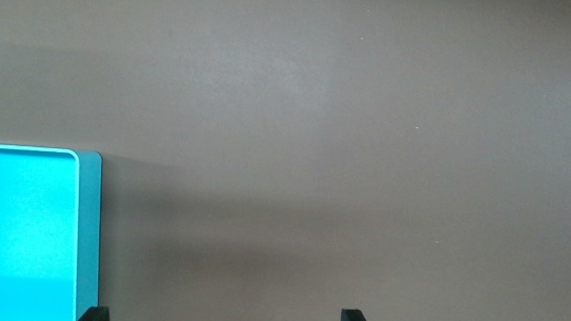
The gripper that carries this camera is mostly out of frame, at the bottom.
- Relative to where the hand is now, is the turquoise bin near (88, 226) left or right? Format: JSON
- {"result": "left"}
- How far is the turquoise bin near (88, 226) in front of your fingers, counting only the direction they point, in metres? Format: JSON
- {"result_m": 0.346}
